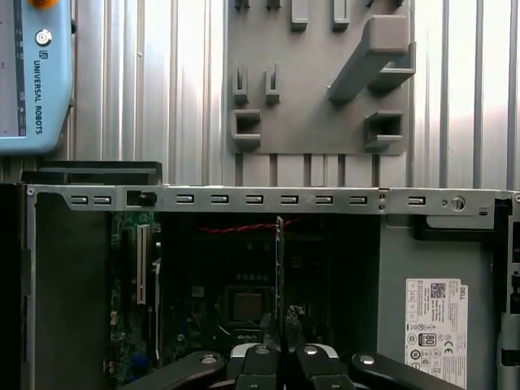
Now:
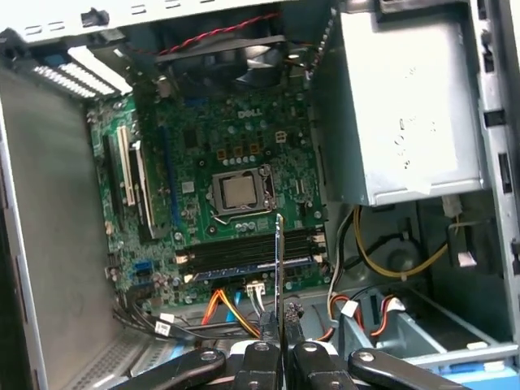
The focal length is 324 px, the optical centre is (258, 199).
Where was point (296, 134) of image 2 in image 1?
[312, 262]
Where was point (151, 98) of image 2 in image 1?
hidden
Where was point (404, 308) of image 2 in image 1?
out of view
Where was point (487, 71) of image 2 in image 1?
[511, 311]
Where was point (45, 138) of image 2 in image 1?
[68, 246]
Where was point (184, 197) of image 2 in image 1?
[192, 300]
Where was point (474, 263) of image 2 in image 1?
out of view
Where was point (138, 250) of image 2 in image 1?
[139, 344]
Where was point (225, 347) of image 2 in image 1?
out of view
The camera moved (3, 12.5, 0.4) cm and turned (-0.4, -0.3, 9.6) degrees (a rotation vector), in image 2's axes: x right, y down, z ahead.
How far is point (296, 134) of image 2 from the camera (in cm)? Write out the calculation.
In image 1: (312, 262)
Lens distortion: small
With the camera's turn undone = (312, 262) rotated by (0.4, 0.3, -9.6) degrees = (323, 250)
Parallax in y = 250 - 134 = 116 px
Pixels from centre = 250 - 199 = 51 px
Depth = (focal length * move down - pixels from centre * move ahead) / parallax = (324 * 12.5 - 51 * 0.4) / 116 = (4050 - 20.4) / 116 = 4029.6 / 116 = 34.7 cm
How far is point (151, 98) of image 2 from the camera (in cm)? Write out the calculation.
In image 1: hidden, so can't triangulate
Depth: about 33.2 cm
